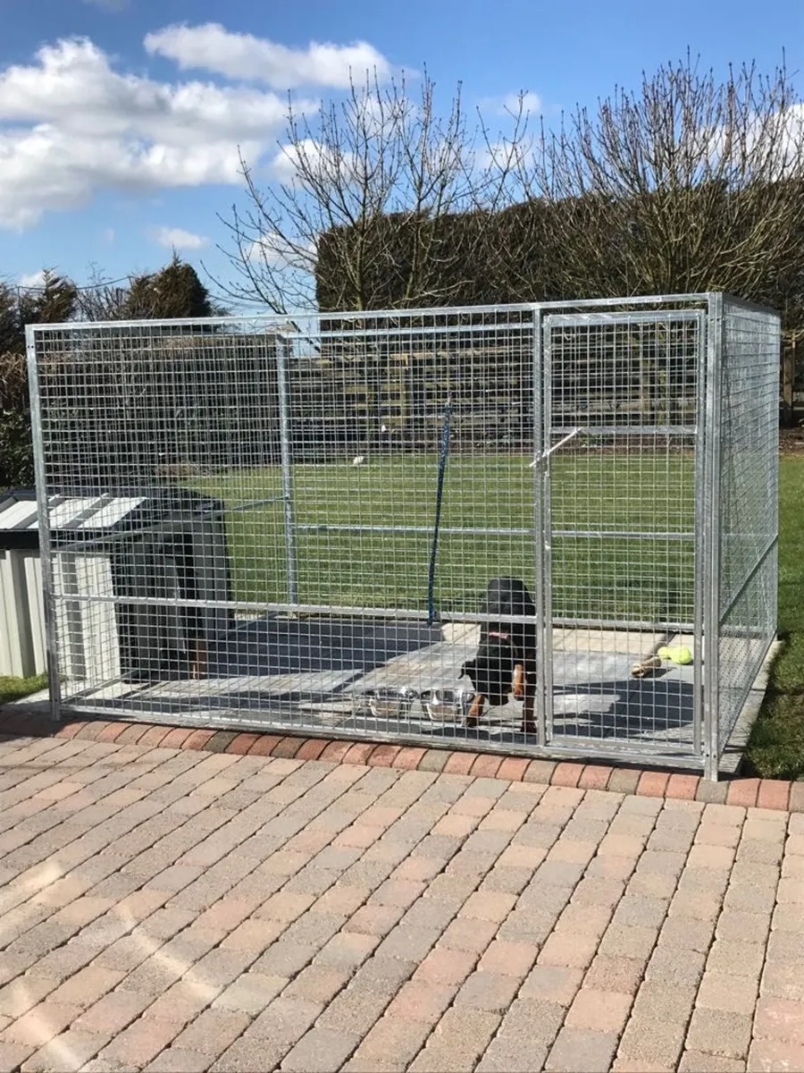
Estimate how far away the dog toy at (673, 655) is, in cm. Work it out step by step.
Edges: (657, 655), (693, 655)
Real size ≈ 21.0 cm
Size in pixels = 693 - 657 = 36 px
Focal length ≈ 1030 px
Depth = focal length * real size / size in pixels = 1030 * 21.0 / 36 = 600.8 cm
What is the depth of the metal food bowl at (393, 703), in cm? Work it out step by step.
Edges: (364, 698), (417, 697)
Real size ≈ 26.0 cm
Size in pixels = sqrt((417 - 364)^2 + (698 - 697)^2) = 53 px
Depth = focal length * real size / size in pixels = 1030 * 26.0 / 53 = 505.3 cm
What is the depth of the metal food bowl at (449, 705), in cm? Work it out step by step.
Edges: (419, 701), (472, 701)
Real size ≈ 25.3 cm
Size in pixels = 472 - 419 = 53 px
Depth = focal length * real size / size in pixels = 1030 * 25.3 / 53 = 491.7 cm
